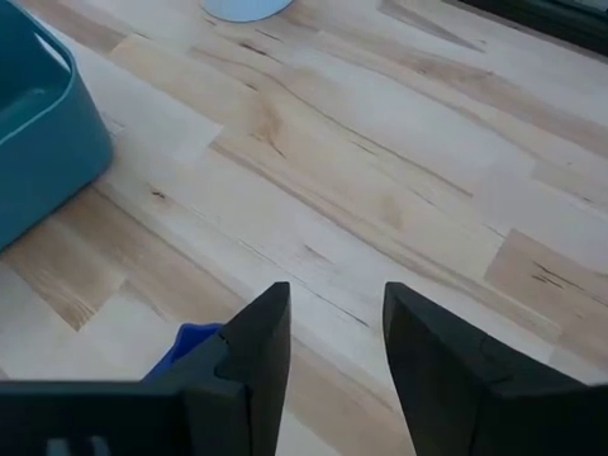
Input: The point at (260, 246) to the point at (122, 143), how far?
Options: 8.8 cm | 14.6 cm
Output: 14.6 cm
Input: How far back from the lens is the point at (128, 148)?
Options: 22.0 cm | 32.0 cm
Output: 32.0 cm
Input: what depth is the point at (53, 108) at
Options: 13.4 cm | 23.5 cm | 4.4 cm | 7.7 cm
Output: 23.5 cm
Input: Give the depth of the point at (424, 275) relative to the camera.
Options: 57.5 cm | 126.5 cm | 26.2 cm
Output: 26.2 cm
